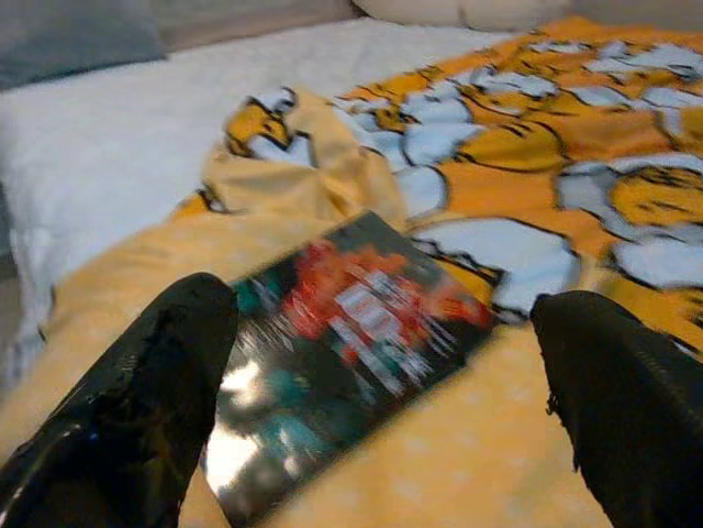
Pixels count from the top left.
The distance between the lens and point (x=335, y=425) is 9.5 in.
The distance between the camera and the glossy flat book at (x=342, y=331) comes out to 11.2 in.
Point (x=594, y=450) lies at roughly 3.1 in from the camera.
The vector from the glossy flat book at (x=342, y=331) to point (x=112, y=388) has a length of 8.9 in.
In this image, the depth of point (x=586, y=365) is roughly 3.2 in.
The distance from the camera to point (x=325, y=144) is 17.0 in.
